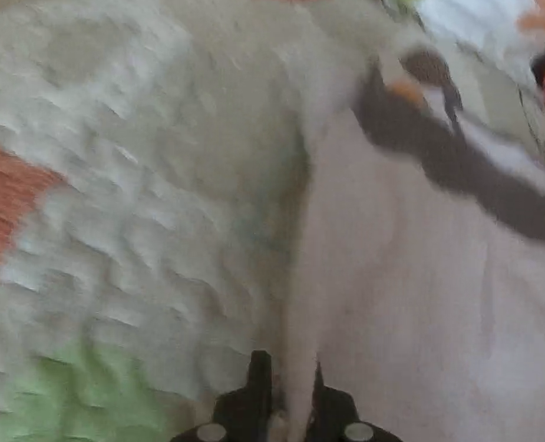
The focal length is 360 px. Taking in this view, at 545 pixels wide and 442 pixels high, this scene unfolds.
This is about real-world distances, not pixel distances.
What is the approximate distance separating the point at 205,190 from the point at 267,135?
0.171ft

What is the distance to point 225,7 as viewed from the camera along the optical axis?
0.757 feet

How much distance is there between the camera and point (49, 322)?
0.362 feet

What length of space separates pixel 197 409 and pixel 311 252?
0.277 feet

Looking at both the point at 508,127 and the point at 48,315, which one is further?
the point at 508,127

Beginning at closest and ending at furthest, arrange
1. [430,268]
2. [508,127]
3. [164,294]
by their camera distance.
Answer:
[164,294], [430,268], [508,127]

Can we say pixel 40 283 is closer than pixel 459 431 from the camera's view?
Yes

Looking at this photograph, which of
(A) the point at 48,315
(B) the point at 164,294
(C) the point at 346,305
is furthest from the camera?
(C) the point at 346,305

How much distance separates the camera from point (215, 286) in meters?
0.144

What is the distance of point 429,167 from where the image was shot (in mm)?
225

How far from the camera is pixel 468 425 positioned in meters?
0.140

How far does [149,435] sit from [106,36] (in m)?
0.208

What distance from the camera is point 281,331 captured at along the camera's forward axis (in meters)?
0.140

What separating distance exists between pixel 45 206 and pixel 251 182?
3.80 inches

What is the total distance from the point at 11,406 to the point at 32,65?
0.558ft

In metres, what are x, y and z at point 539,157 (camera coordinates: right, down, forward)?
(0.276, -0.077, 0.299)

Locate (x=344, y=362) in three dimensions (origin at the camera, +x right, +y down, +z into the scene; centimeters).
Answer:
(3.1, 5.9, 14.2)

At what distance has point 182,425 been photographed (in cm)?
11.1

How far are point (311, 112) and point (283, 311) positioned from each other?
126 millimetres

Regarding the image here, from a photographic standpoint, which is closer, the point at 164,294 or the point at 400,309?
the point at 164,294

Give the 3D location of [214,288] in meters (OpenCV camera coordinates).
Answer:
(-0.024, 0.027, 0.143)

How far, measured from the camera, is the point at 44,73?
156mm

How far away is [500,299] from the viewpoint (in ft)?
0.597
